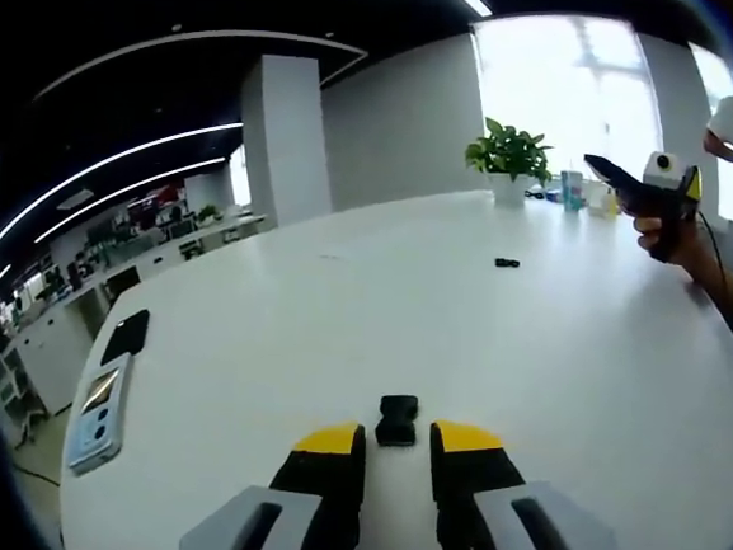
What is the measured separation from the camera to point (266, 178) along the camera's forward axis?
8.710ft

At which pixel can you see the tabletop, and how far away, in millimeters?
[582,362], 129 millimeters

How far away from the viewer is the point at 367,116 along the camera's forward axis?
2.865 m

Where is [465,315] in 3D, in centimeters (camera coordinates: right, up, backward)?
(8.3, -3.3, -21.3)

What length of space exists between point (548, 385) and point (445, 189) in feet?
8.774

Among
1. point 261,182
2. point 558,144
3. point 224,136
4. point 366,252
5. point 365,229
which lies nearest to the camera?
point 366,252

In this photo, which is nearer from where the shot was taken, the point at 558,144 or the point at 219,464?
the point at 219,464

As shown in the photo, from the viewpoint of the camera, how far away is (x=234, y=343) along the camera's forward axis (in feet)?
0.713

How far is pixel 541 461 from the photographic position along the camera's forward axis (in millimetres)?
79

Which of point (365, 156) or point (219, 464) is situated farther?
point (365, 156)

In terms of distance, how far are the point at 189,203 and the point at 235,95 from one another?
248.9 centimetres

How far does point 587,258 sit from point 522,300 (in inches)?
8.24

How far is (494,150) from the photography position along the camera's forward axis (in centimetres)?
90.6

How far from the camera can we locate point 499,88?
1819mm

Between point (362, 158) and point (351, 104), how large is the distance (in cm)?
78.9

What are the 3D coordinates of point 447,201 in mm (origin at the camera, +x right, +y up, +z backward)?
(338, 318, -1075)

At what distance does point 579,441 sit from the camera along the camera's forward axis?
3.15 inches

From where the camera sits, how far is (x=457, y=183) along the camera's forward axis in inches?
95.42
